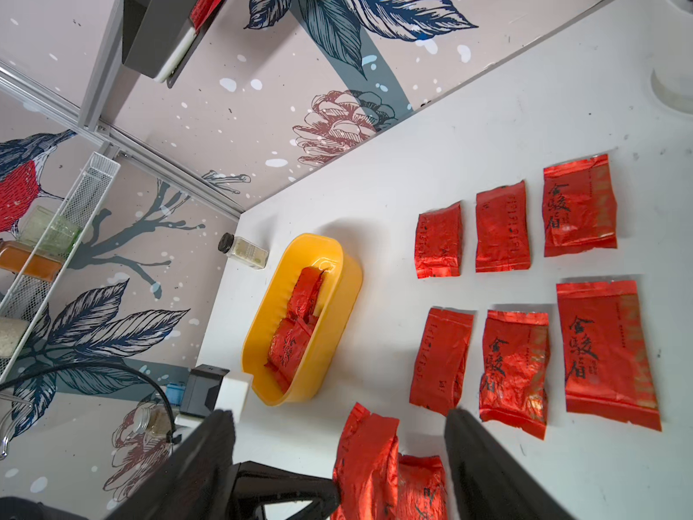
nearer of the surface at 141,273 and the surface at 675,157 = the surface at 675,157
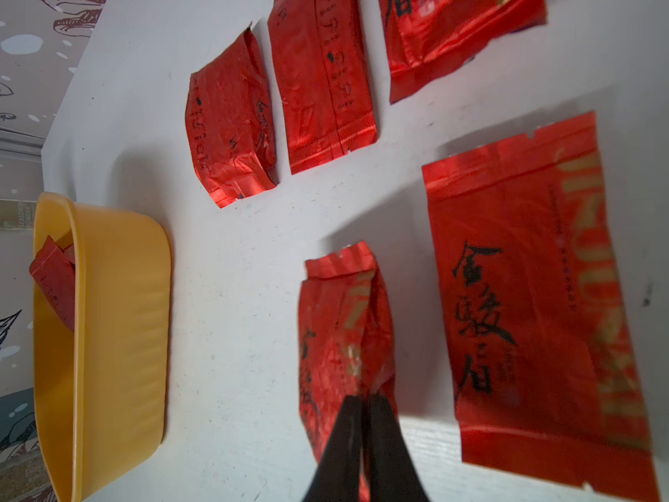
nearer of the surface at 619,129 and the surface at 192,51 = the surface at 619,129
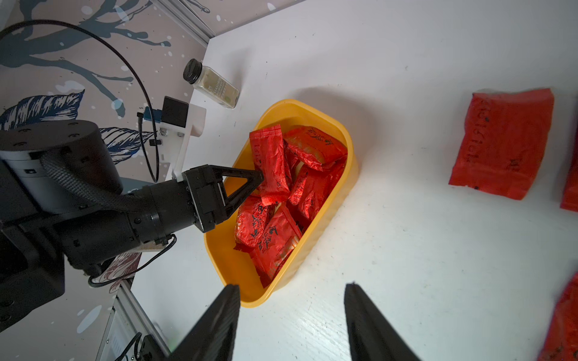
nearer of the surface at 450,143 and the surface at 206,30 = the surface at 450,143
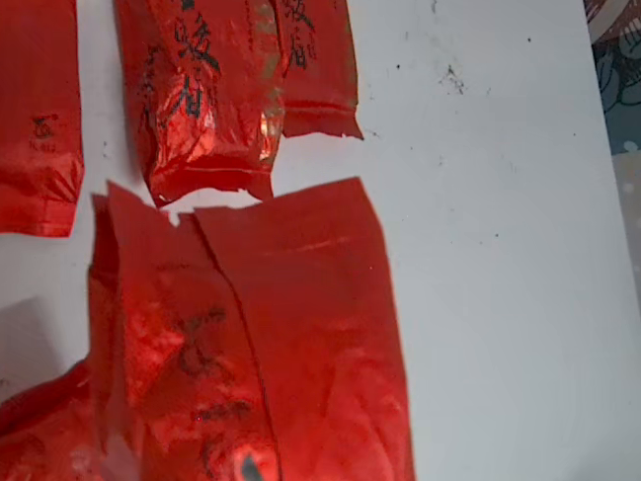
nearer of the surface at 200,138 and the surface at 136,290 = the surface at 136,290
